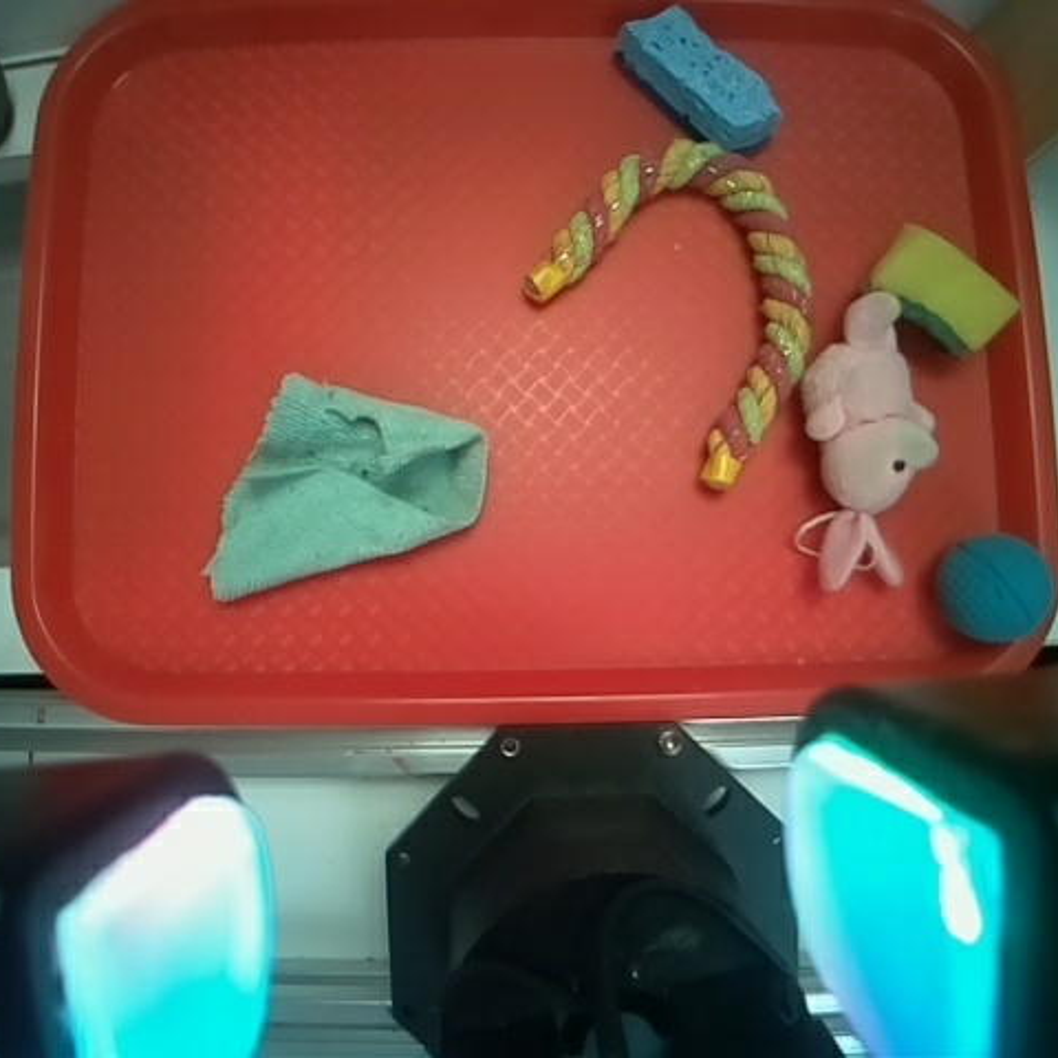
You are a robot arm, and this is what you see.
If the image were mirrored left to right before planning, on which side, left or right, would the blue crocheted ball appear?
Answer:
left
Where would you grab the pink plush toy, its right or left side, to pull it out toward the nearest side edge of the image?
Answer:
right
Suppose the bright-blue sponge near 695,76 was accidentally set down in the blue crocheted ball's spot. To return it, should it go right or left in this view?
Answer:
left
